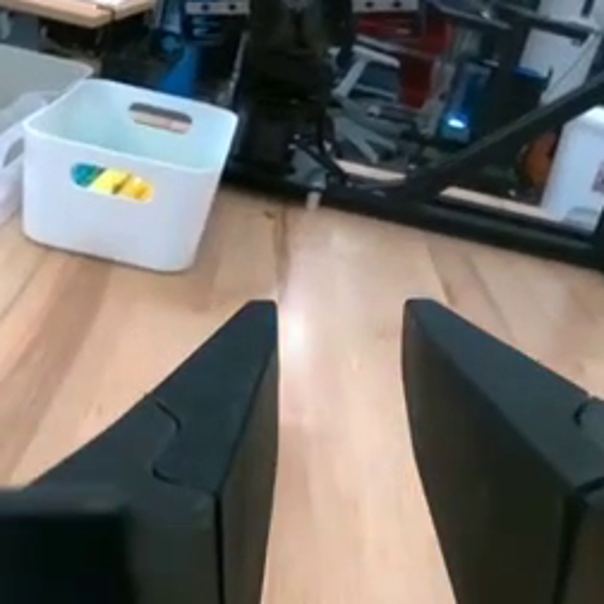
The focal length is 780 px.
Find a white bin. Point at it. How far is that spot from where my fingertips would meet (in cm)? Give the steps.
Where the fingertips would meet: pixel (346, 341), depth ≈ 11.0 cm
White bin: pixel (137, 135), depth ≈ 69.5 cm
Ahead = object depth − fingertip depth = 69.5 − 11.0 = 58.5 cm
Right of the fingertips ≈ -13.2 cm
Down from the fingertips ≈ -8.2 cm
Total distance = √(ahead² + right² + down²) = √(58.5² + (-13.2)² + (-8.2)²) = 60.5 cm
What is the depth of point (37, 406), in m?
0.378
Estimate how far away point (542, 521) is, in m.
0.063
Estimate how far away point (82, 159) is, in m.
0.513
